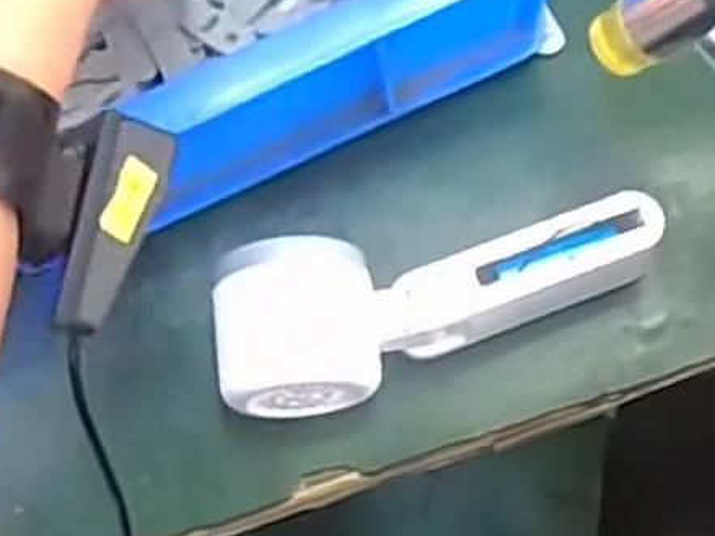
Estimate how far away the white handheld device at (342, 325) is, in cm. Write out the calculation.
Endpoints: (211, 306), (660, 244)
Real size ≈ 17.1 cm
Size in the image = √((660 − 211)² + (306 − 244)²) = 453 px
Focal length ≈ 1110 px
Distance from the camera = focal length × real size / size in the image = 1110 × 17.1 / 453 = 41.9 cm
